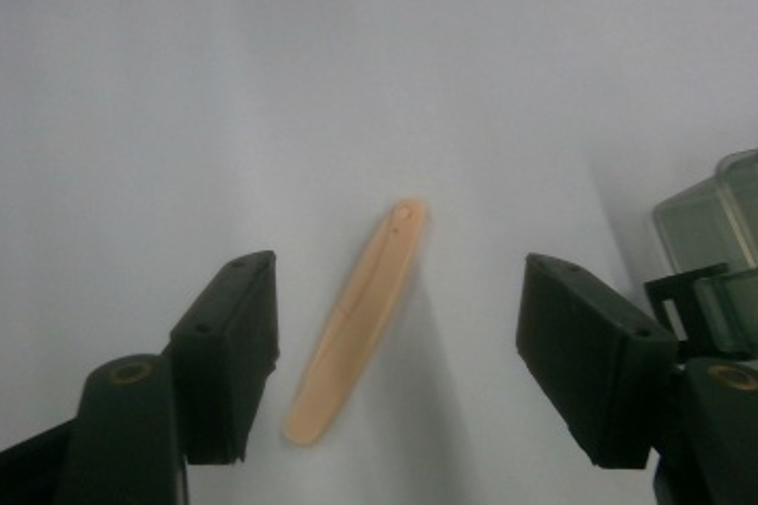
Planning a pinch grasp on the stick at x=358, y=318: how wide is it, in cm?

1.6 cm

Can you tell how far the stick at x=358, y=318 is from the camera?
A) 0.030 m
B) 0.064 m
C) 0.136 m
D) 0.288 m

C) 0.136 m

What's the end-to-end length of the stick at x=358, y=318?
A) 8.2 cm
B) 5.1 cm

A) 8.2 cm

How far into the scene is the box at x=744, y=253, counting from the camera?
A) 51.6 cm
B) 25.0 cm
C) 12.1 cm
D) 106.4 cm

C) 12.1 cm

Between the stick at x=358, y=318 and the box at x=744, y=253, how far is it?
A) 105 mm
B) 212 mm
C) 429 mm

A) 105 mm

